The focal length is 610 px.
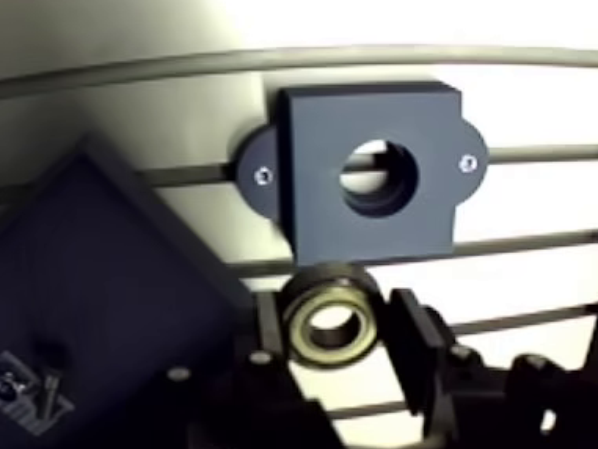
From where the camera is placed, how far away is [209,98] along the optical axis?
253mm

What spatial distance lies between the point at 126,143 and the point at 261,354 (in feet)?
0.498

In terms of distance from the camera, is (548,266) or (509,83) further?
(548,266)

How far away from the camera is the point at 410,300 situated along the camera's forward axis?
0.168 metres

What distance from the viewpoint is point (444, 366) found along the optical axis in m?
0.135

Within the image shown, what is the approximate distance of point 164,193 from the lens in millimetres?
268

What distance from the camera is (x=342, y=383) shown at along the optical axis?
327 millimetres

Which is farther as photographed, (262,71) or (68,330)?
(68,330)

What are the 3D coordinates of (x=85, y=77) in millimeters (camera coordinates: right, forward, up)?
(-92, 247, 65)

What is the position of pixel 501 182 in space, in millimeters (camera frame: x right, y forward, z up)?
(103, 293, 22)

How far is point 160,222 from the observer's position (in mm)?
244

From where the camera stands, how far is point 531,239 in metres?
0.316

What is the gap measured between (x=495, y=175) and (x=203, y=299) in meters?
0.157

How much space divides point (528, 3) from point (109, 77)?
19.6 cm

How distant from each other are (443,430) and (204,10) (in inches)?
7.51

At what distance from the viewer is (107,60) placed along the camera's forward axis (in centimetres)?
23.9

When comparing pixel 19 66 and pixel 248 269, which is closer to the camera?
pixel 19 66

